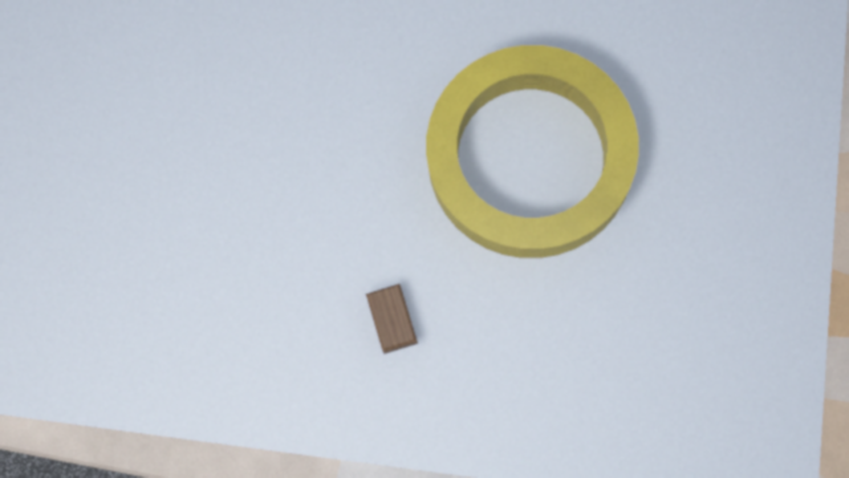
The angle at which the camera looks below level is 77°.
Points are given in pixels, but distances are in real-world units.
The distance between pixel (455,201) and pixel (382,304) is 64mm.
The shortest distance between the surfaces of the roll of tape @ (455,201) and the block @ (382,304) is 42mm.
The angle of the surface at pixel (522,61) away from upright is 90°.
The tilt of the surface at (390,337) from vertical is 89°.
